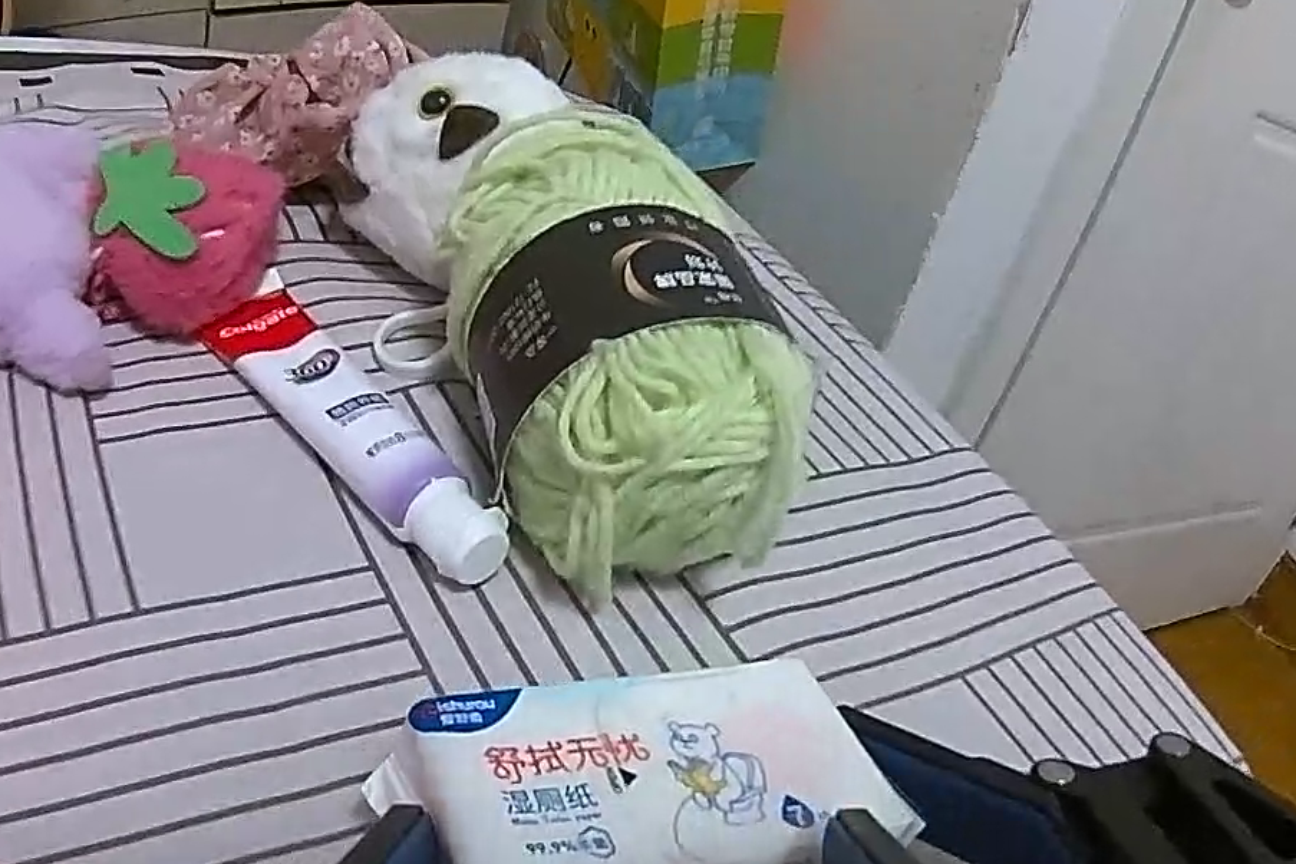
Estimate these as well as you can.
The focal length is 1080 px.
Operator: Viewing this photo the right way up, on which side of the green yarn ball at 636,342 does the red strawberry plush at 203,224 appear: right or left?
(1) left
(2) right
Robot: (1)
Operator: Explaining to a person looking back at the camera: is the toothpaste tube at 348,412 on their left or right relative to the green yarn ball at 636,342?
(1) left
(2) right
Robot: (2)
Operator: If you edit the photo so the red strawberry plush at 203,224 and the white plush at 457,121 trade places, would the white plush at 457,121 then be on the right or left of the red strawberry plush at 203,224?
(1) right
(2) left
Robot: (2)
